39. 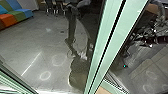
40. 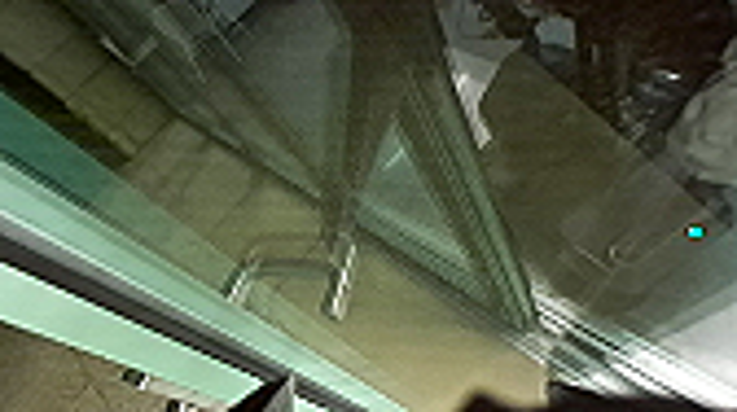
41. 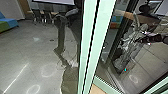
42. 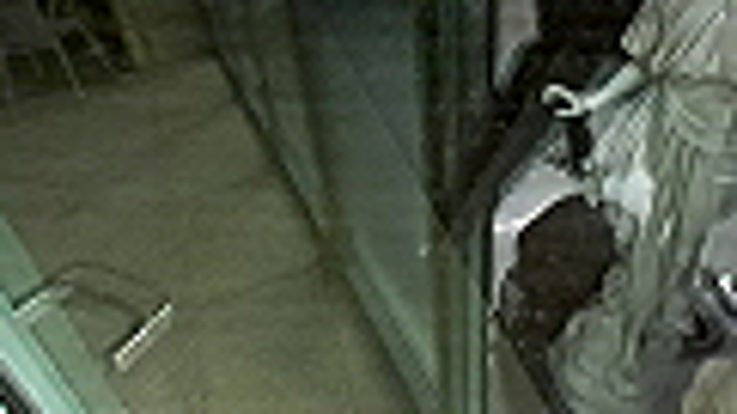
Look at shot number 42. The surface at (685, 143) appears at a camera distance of 104.8 cm.
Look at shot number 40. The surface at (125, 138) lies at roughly 24.8 cm from the camera.
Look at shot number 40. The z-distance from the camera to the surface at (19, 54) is 17.6 cm.
